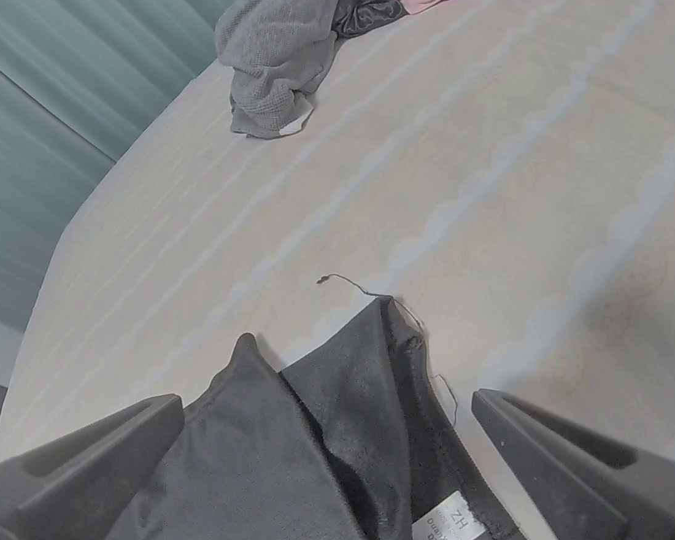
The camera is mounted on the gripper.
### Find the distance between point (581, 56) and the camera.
Approximately 159 mm

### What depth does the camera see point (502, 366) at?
Approximately 124 mm

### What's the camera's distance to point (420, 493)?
Approximately 113 mm

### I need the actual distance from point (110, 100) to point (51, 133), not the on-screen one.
Approximately 349 mm

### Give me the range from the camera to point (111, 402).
Approximately 268 mm

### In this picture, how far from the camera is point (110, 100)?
Approximately 1110 mm

